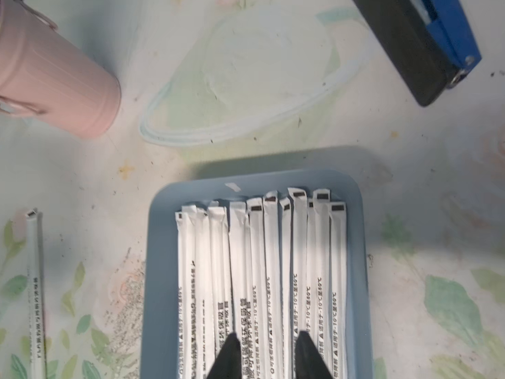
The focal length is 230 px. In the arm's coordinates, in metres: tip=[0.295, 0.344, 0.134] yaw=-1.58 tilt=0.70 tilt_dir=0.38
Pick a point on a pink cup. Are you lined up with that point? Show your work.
Pink cup: at (34, 75)
Spot straight below the gripper: (301, 294)
Gap right in the image ≈ -0.240 m
Gap up in the image ≈ 0.188 m
Image right, in the arm's axes = (cos(yaw), sin(yaw)) = (cos(-1.58), sin(-1.58)) = (-0.009, -1.000)
Image up, in the arm's axes = (-sin(yaw), cos(yaw)) = (1.000, -0.009)
Move = gap right × image right + gap up × image up = -0.240 × (-0.009, -1.000) + 0.188 × (1.000, -0.009) = (0.190, 0.238) m
New position = tip + move = (0.295, 0.344) + (0.190, 0.238) = (0.485, 0.582) m
Length of the move = √(0.190² + 0.238²) = 0.305 m
Lined up (within 0.02 m)? 0.305 ≥ 0.02, so no
